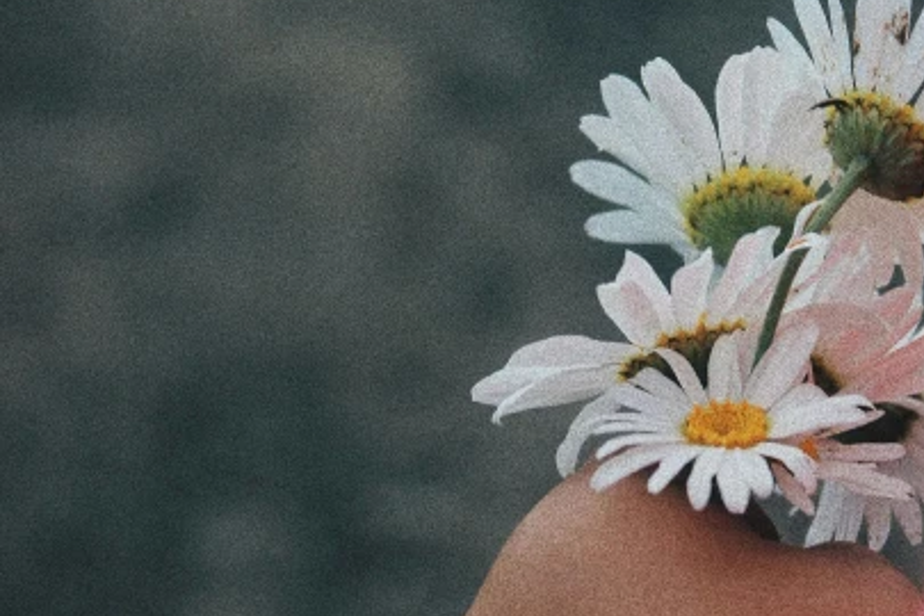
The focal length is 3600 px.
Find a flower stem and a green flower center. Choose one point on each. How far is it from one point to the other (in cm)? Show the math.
Flower stem: pixel (801, 252), depth: about 64.8 cm
Green flower center: pixel (742, 206), depth: about 66.9 cm
Offset across the image: about 1.3 cm
Depth offset = 66.9 - 64.8 = 2.1 cm
Straight-line distance = sqrt(offset across the image^2 + depth offset^2) = sqrt(1.3^2 + 2.1^2) = 2.5 cm
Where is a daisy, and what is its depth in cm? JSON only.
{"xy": [913, 115], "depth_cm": 65.0}
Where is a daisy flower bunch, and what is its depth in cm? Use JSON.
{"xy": [792, 268], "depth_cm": 64.4}
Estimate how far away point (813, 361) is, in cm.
65.3
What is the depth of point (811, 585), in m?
0.648
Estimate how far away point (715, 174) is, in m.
0.670
